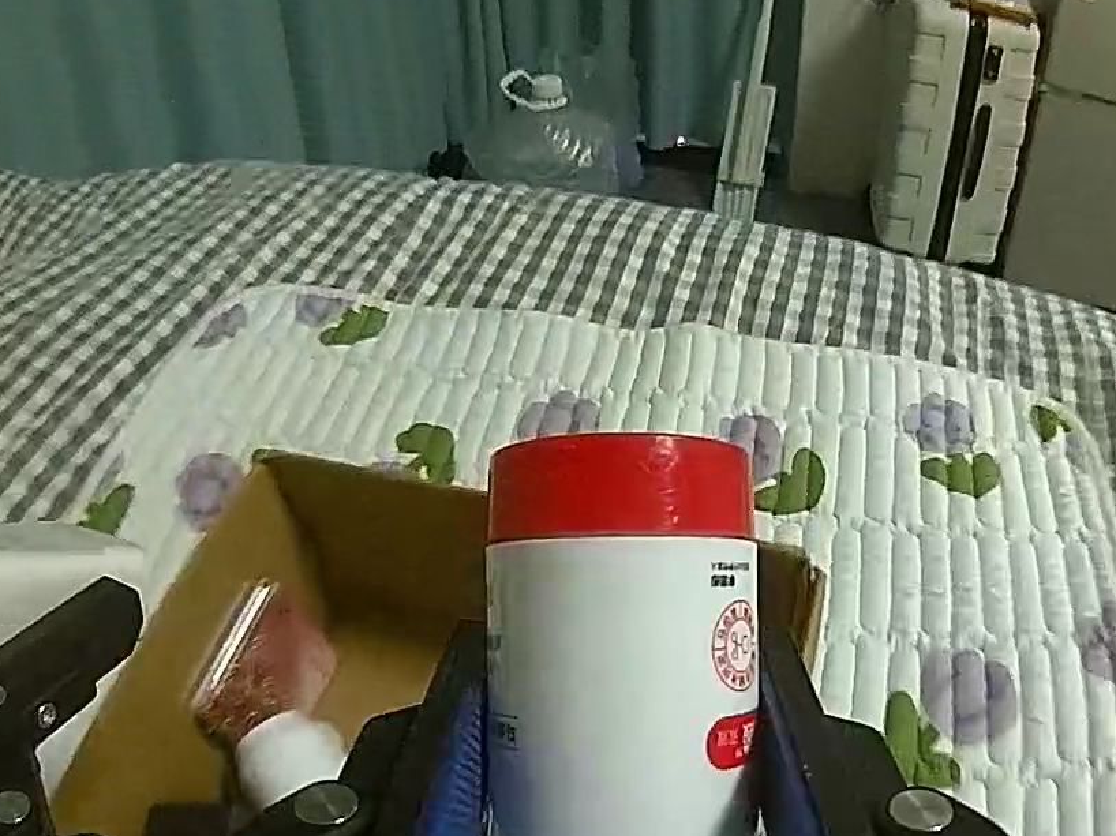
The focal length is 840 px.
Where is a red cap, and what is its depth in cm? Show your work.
Location: (590, 482)
Opposite edges: (489, 488), (749, 485)
Span in pixels = sqrt((749 - 489)^2 + (488 - 485)^2) = 260 px
Real span: about 3.1 cm
Distance = focal length * real span / span in pixels = 840 * 3.1 / 260 = 10.0 cm
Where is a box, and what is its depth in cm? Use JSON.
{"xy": [385, 557], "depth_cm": 33.9}
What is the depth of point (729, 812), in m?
0.09
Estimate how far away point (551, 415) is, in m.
0.45
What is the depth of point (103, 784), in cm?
23.4
